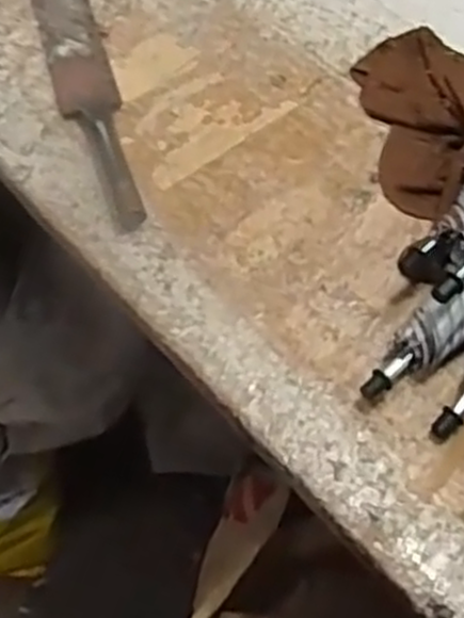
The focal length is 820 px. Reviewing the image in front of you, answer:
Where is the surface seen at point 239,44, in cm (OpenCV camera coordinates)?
(0.7, -24.1, 72.9)

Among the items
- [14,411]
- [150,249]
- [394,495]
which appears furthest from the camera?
[14,411]

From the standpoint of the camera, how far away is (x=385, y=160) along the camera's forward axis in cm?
65.1

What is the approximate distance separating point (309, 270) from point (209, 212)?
92 mm

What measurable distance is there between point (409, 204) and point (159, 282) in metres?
0.202

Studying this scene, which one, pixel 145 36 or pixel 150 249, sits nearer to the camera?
pixel 150 249

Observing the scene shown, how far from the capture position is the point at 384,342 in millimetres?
566

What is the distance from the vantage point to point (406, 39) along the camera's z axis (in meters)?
0.706

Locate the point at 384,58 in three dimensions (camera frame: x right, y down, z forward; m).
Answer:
(0.135, -0.222, 0.698)

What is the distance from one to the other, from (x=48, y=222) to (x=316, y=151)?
0.218 meters

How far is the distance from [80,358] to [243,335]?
0.441m

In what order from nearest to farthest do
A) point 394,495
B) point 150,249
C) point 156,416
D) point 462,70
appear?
1. point 394,495
2. point 150,249
3. point 462,70
4. point 156,416

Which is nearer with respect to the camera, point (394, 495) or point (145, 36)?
point (394, 495)

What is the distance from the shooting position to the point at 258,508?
2.691 ft

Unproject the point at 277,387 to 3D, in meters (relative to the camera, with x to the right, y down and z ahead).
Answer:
(0.031, 0.051, 0.548)

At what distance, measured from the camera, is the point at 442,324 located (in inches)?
21.05

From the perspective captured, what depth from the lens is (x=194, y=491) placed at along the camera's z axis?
3.867 feet

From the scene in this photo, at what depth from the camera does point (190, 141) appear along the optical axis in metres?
0.666

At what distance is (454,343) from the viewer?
53.9cm

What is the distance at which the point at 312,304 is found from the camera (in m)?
0.581

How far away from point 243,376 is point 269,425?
3.8 centimetres

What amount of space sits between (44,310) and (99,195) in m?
0.360
